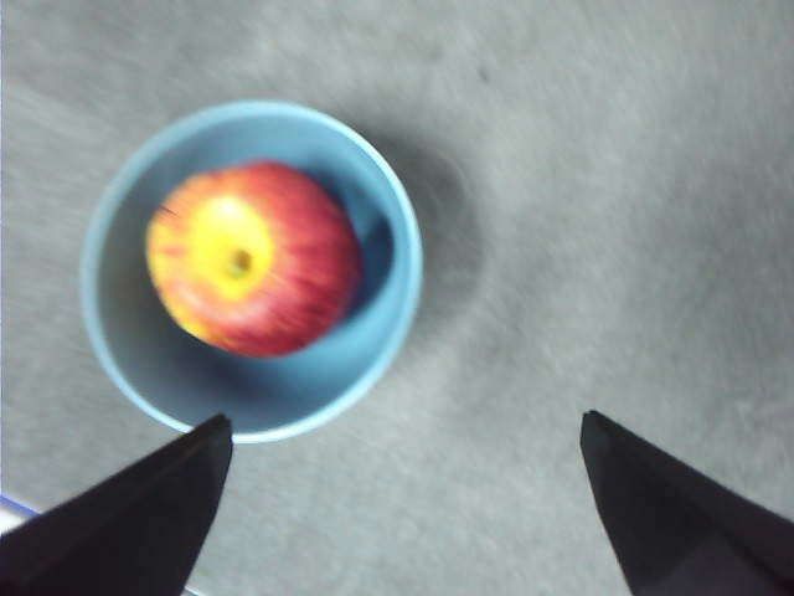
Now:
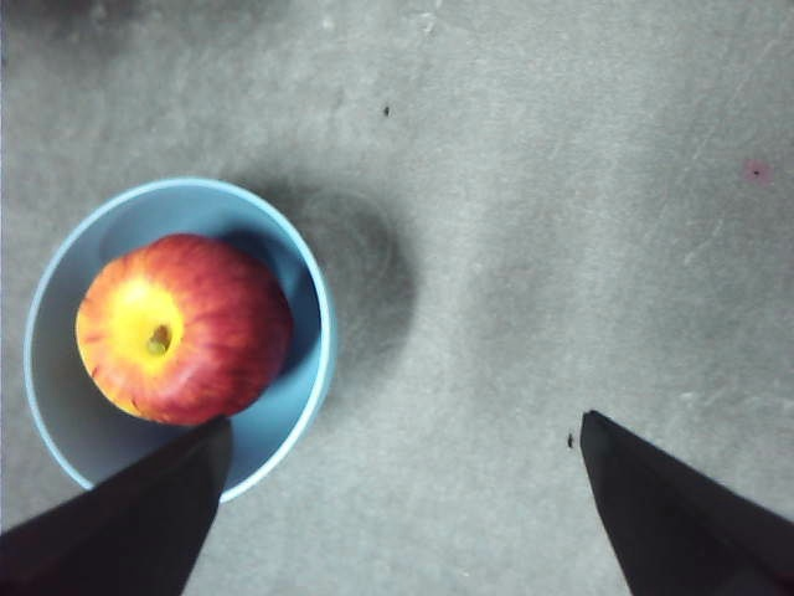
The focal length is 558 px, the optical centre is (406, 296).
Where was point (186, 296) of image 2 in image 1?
[279, 224]
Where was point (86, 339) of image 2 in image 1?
[164, 251]
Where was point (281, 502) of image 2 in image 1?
[316, 448]
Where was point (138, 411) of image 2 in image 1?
[205, 334]
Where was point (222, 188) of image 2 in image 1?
[324, 121]
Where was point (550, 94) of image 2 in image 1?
[652, 86]
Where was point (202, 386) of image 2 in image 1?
[280, 319]
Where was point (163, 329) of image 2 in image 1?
[242, 254]
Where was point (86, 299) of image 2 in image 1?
[165, 210]
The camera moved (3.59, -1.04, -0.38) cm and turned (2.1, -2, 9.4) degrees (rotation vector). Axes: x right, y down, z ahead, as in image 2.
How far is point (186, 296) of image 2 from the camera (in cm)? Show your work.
Match in image 1: (279, 224)
Lens distortion: small
Corrected for the turn = (279, 224) rotated by (-2.1, 2, -9.4) degrees = (291, 265)
Disparity in x = 291 - 186 = 105 px
Pixels from centre = 291 - 406 = -115 px
Depth = (focal length * move right - pixels from centre * move ahead) / disparity = (558 * 3.59 - (-115) * (-0.38)) / 105 = (2003.22 - 43.7) / 105 = 1959.52 / 105 = 18.7 cm
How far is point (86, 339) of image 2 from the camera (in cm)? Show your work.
Match in image 1: (164, 251)
Lens distortion: small
Corrected for the turn = (164, 251) rotated by (-2.1, 2, -9.4) degrees = (185, 310)
Disparity in x = 185 - 86 = 99 px
Pixels from centre = 185 - 406 = -221 px
Depth = (focal length * move right - pixels from centre * move ahead) / disparity = (558 * 3.59 - (-221) * (-0.38)) / 99 = (2003.22 - 83.98) / 99 = 1919.24 / 99 = 19.4 cm
